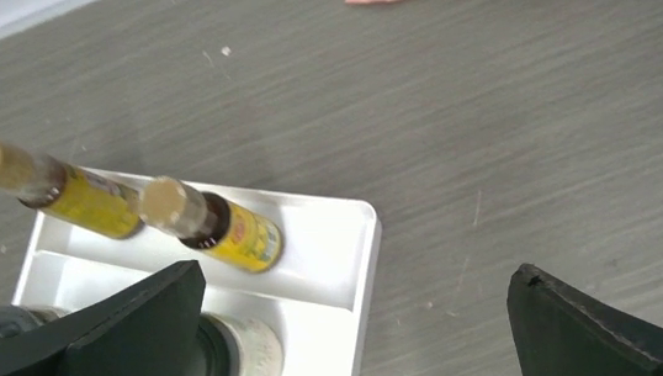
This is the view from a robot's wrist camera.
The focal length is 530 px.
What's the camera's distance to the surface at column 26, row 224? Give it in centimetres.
48.0 cm, roughly.
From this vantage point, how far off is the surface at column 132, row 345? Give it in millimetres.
Around 107 mm.
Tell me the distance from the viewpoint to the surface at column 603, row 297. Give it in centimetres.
Maybe 36.3 cm.
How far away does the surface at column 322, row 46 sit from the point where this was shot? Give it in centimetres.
It's about 46.5 cm away.
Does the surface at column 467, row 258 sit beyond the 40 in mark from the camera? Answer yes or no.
No.
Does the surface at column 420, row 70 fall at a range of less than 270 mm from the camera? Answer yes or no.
No.
